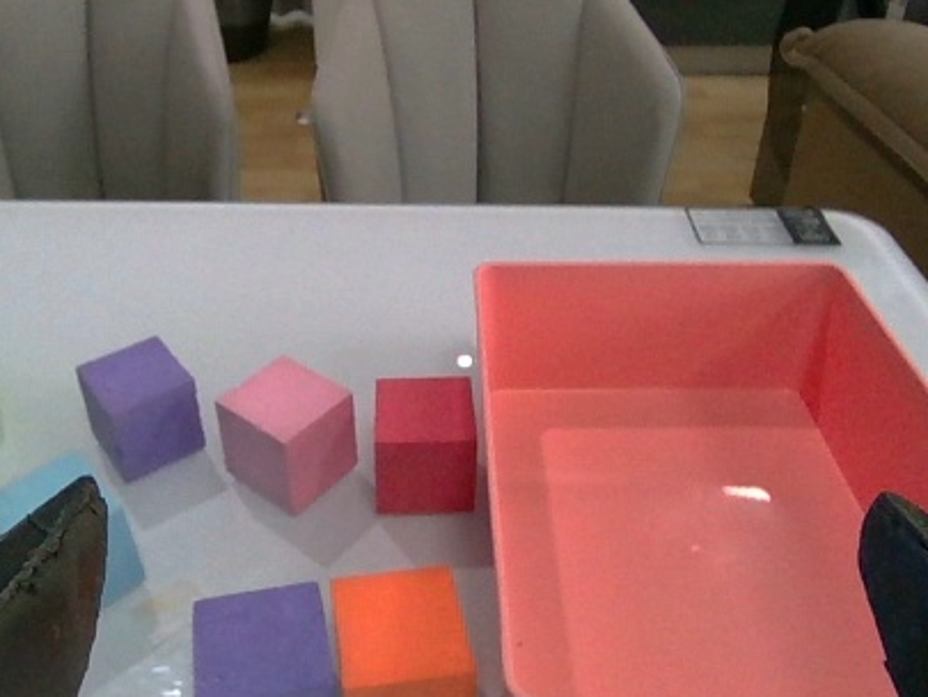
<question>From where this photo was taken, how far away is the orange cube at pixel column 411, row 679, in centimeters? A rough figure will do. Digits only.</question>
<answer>40</answer>
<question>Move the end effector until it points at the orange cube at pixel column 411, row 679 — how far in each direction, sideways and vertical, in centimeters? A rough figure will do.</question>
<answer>left 1; down 27</answer>
